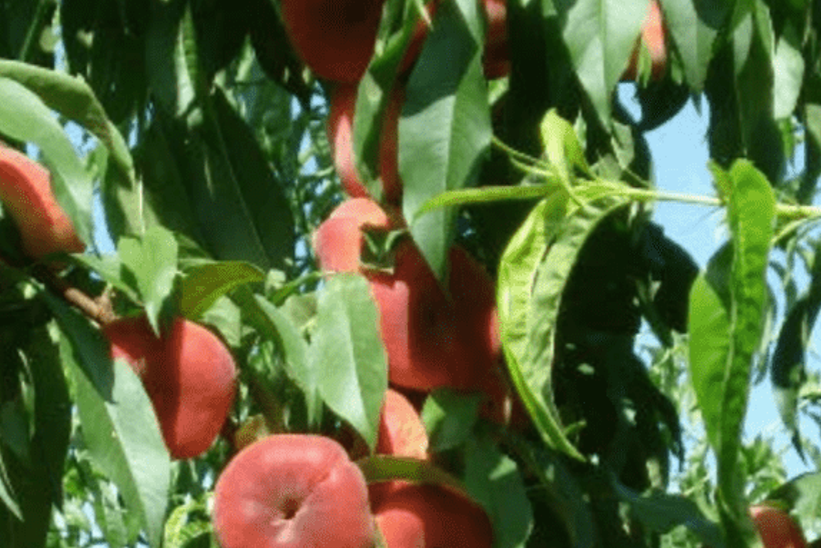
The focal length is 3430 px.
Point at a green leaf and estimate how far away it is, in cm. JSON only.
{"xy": [733, 321], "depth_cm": 123.6}
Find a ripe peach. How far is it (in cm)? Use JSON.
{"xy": [293, 514], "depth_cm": 150.1}
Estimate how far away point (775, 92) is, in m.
1.495
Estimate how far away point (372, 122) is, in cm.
152.2
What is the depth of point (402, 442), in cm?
155.6
